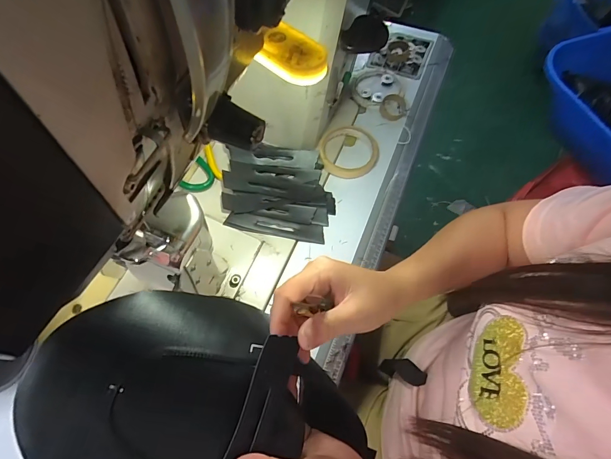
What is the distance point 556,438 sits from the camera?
210 mm

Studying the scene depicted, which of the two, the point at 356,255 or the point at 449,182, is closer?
the point at 356,255

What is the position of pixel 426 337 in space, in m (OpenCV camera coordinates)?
(0.171, 0.153, 0.497)

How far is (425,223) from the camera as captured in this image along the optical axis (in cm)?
134.9

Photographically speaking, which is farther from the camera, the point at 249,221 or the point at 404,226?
the point at 404,226

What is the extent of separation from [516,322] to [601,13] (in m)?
1.809

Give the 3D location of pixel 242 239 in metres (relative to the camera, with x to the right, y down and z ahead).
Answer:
(-0.085, 0.013, 0.475)

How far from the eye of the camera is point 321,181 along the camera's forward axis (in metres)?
0.522

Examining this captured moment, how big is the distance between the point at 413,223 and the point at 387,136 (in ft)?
2.730

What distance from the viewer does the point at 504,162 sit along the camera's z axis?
1497 mm

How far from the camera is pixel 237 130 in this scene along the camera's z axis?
17.1 centimetres

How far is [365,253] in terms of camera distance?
0.484 meters

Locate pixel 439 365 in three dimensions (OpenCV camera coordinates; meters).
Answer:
(0.152, 0.155, 0.400)

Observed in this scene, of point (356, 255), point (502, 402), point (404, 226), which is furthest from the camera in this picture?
point (404, 226)

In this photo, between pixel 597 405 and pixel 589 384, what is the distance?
0.041 ft

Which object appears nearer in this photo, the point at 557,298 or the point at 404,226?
the point at 557,298

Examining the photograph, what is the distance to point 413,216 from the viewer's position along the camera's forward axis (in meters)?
1.350

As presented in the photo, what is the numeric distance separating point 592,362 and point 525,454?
0.069 m

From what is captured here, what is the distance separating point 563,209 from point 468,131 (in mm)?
1217

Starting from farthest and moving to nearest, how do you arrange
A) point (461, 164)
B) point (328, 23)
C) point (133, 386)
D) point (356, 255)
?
1. point (461, 164)
2. point (356, 255)
3. point (328, 23)
4. point (133, 386)

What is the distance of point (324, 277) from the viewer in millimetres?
264

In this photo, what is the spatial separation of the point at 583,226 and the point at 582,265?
6.1 cm

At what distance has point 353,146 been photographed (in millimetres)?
562
